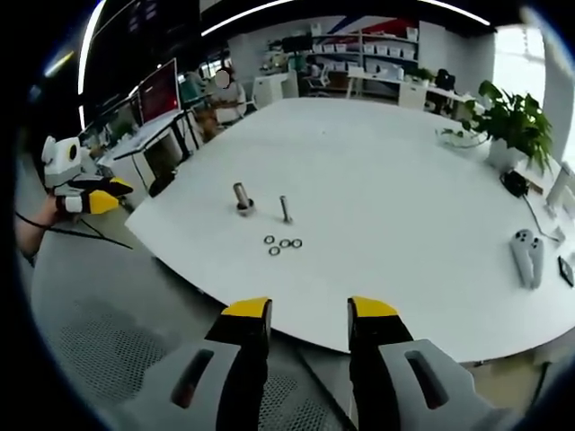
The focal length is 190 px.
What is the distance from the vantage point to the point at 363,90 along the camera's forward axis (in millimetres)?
3794

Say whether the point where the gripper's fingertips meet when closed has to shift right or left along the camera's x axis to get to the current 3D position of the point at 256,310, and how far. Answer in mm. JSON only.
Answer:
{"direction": "left", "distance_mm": 34}

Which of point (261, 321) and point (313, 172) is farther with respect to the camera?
point (313, 172)

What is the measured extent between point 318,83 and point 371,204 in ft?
14.729

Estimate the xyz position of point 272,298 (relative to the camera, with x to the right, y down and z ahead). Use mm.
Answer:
(-40, 119, 253)

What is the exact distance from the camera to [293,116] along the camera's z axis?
78.7 centimetres

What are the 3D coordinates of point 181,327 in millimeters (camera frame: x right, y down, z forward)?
(-200, 188, 232)

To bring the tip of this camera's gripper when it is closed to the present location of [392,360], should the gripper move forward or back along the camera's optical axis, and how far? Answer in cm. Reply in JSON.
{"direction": "back", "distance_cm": 8.1}

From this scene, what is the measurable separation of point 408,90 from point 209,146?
2.812 meters

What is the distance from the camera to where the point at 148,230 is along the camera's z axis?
1.253ft

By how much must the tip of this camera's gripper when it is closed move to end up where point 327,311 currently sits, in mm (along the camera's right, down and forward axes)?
(25, 74, 105)

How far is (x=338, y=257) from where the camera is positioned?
0.945ft

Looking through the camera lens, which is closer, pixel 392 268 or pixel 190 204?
pixel 392 268

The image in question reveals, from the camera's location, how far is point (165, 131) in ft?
5.186

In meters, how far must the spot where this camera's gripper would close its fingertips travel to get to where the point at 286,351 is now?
0.145

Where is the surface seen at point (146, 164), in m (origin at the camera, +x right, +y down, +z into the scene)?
(-1.668, -0.551, 1.504)

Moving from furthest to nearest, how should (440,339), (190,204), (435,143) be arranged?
(435,143)
(190,204)
(440,339)

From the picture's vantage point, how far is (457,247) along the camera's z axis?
261 millimetres

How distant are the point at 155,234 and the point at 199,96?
1.930 metres

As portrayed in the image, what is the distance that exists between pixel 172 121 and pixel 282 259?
0.679 metres

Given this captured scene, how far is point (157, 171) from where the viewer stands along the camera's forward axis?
1696 millimetres

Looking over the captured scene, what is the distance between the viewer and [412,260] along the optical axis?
263mm

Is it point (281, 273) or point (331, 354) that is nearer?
point (331, 354)

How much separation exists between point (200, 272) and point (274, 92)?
3683 mm

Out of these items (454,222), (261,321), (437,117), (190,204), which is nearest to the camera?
(261,321)

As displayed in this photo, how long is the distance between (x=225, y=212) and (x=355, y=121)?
2.001 feet

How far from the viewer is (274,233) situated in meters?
0.335
